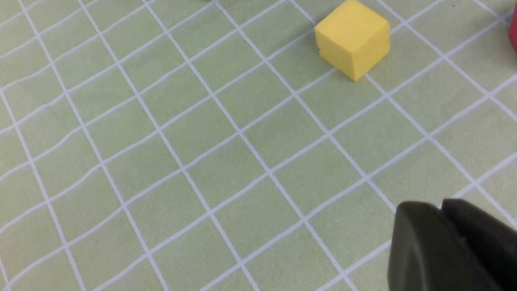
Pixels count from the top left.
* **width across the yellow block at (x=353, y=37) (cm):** 5
